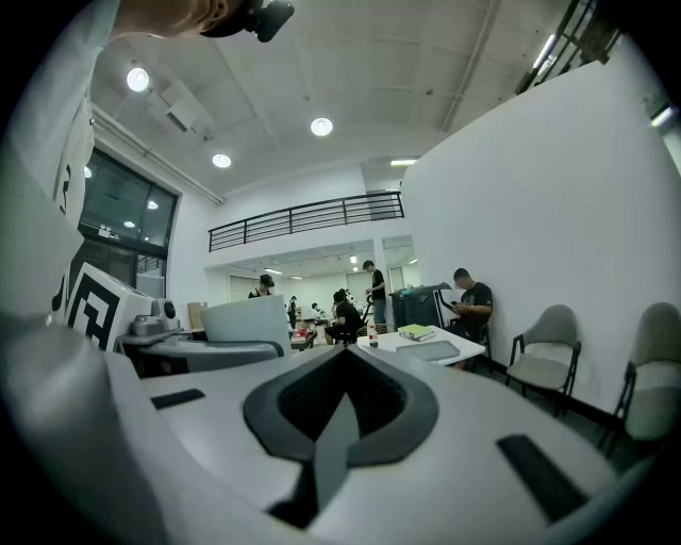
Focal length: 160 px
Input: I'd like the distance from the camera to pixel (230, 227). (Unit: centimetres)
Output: roughly 447.2 cm
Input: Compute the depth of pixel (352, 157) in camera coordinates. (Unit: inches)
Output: roughly 159.1 in
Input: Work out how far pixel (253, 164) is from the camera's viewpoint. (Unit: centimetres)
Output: roughly 427.6 cm
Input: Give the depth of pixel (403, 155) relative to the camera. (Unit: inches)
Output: roughly 156.7 in
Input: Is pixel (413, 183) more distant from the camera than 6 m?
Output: nope
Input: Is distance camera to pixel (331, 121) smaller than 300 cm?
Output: nope
